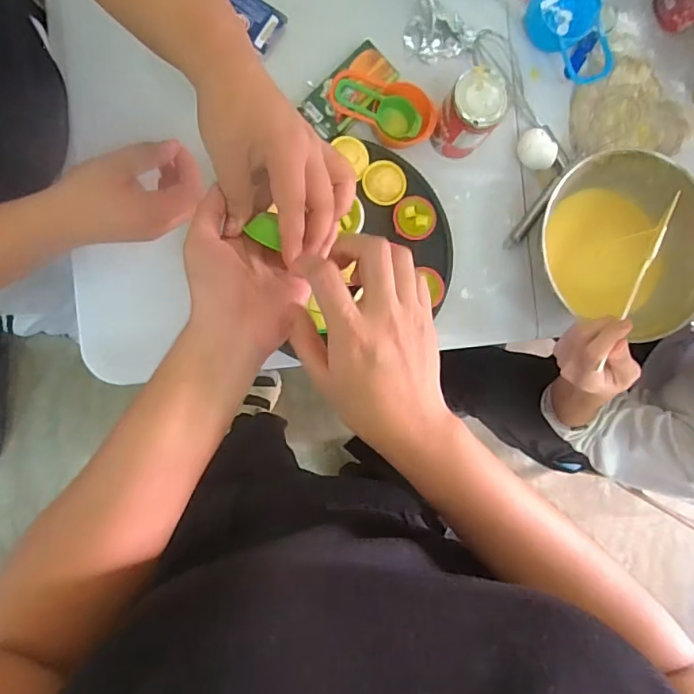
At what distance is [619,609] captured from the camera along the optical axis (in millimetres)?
316

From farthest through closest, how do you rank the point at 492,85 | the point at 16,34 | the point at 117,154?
the point at 492,85, the point at 16,34, the point at 117,154

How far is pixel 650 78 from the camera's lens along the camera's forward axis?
690 mm

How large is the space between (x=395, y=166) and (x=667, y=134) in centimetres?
37.7

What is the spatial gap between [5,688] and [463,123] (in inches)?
25.02

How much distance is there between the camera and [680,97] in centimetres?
69.7

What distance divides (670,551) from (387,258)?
1454mm

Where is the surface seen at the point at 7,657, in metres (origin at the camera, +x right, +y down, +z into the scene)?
(-0.179, 0.163, 0.268)

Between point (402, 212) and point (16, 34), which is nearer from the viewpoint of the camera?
point (16, 34)

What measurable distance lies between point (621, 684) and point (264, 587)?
14.6 centimetres

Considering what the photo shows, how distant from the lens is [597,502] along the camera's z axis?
52.42 inches

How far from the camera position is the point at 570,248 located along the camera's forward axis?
68.2 cm

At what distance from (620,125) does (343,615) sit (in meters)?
0.725

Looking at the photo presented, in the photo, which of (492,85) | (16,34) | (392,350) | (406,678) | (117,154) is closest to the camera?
(406,678)

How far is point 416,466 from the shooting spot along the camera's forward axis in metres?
0.322

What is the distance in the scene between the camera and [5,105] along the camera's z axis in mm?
432

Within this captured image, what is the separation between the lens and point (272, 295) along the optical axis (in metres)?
0.353

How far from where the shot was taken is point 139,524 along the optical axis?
11.95 inches

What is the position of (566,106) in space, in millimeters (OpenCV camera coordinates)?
(297, -326, 689)

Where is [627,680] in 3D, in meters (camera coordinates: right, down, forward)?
(0.111, 0.132, 0.202)

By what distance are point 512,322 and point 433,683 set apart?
56.7 cm

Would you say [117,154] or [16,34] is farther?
[16,34]

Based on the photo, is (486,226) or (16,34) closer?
(16,34)
